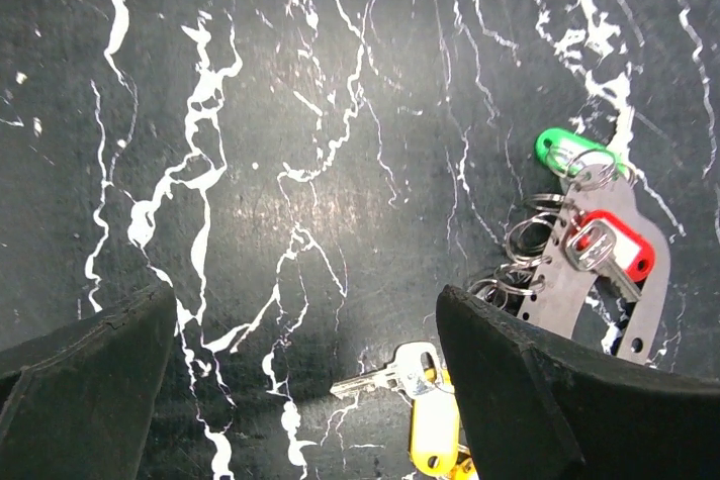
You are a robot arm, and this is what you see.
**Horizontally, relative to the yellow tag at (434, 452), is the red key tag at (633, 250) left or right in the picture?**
right

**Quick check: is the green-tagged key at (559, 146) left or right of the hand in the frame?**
right

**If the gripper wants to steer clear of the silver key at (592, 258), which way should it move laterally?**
left

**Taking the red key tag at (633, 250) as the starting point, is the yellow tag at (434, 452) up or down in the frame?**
down

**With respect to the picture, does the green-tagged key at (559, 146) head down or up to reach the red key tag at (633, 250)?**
down

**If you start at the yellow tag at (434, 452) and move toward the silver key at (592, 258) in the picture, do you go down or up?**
up

